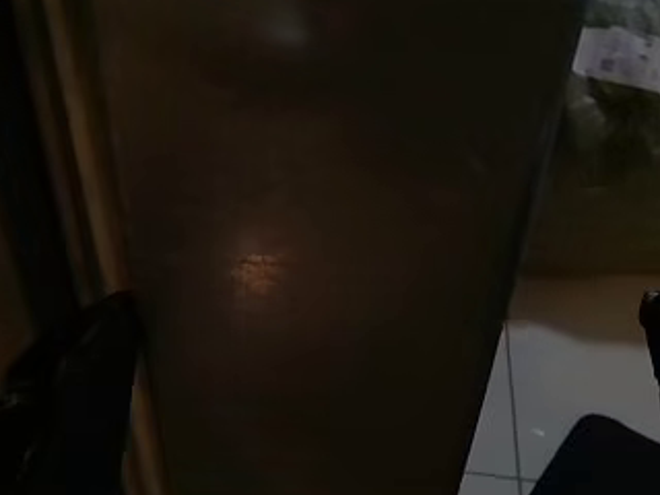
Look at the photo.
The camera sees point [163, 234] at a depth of 4.1 in.
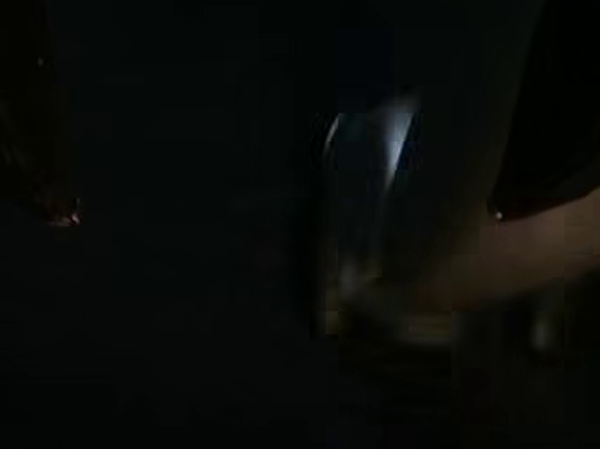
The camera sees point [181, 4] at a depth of 33.0 in.
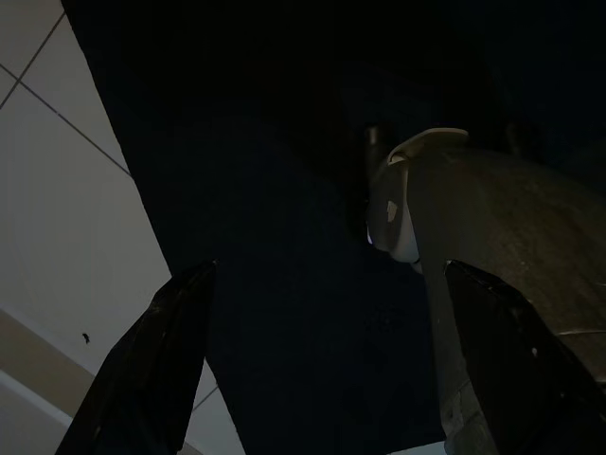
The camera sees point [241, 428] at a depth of 34.6 in.
